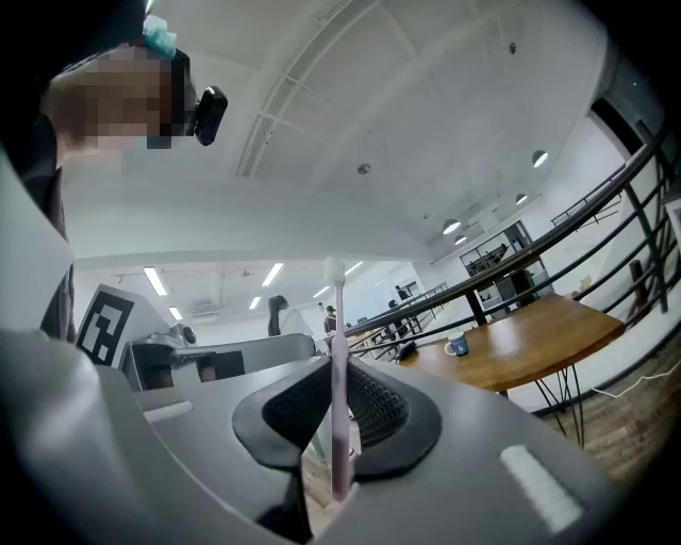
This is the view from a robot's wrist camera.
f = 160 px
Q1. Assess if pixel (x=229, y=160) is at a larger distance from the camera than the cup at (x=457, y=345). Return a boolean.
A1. true

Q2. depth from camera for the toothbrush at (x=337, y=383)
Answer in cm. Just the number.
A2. 10

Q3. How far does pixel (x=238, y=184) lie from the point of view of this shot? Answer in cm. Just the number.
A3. 179

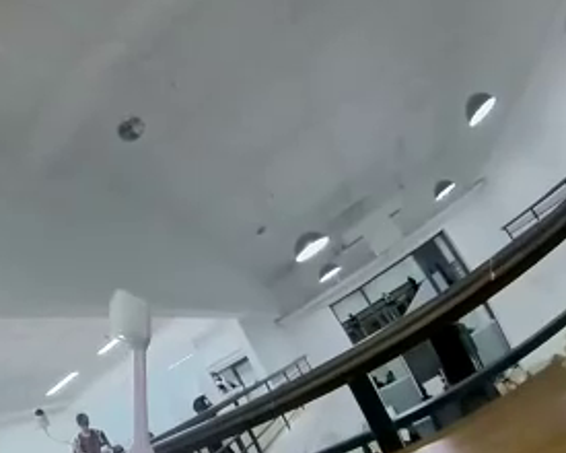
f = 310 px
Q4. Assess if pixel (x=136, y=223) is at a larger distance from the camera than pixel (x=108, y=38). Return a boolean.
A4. true

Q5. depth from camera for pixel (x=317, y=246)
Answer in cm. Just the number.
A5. 400

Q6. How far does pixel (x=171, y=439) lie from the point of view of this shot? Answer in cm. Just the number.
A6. 82

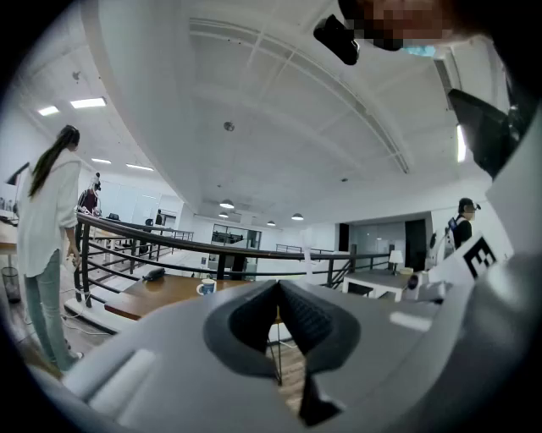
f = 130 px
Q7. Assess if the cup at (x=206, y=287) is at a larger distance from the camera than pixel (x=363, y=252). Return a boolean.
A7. false

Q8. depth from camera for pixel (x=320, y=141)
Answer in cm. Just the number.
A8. 252

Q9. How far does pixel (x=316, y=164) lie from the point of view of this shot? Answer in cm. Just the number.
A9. 322

